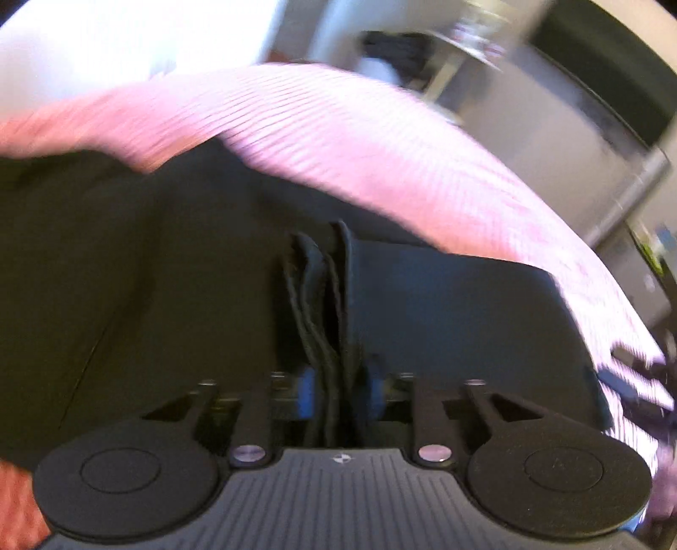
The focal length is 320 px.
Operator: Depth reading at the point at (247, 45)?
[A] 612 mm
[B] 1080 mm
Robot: [B] 1080 mm
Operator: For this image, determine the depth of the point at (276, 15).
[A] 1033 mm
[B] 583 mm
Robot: [A] 1033 mm
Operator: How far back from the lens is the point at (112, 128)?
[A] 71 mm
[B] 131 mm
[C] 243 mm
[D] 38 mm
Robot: [C] 243 mm
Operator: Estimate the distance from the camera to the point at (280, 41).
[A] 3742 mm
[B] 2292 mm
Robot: [B] 2292 mm
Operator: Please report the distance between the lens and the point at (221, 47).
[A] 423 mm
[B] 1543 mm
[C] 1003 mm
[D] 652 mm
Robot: [C] 1003 mm
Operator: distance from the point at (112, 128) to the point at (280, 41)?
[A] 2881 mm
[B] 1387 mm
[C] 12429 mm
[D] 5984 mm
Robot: [A] 2881 mm
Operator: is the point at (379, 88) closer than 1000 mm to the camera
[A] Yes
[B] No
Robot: [A] Yes
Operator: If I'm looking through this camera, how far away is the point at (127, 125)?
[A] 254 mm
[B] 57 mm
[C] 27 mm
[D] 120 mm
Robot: [A] 254 mm
